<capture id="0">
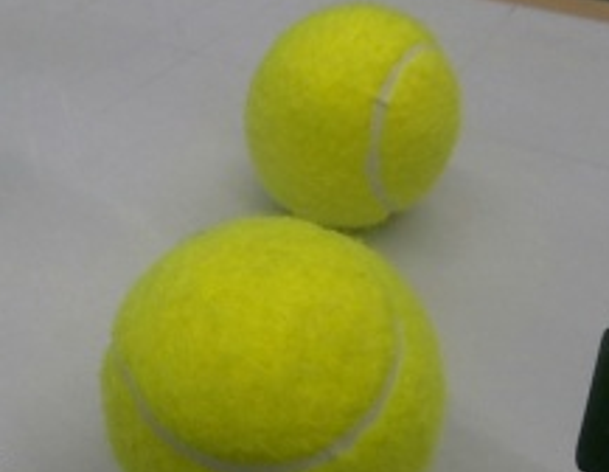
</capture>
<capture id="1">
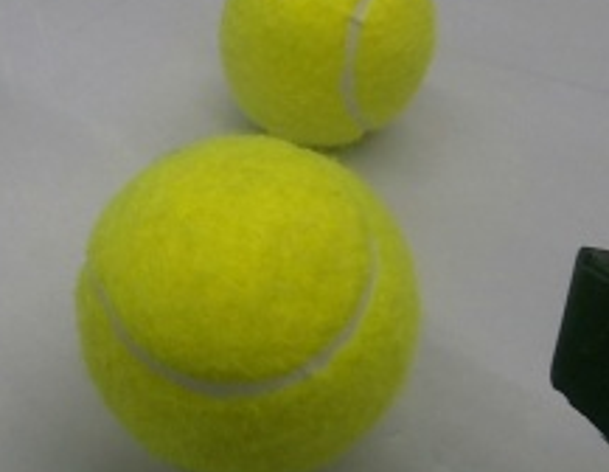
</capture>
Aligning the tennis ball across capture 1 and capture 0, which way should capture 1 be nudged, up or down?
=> down
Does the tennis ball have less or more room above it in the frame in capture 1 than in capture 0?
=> less
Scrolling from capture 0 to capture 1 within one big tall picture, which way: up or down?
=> down
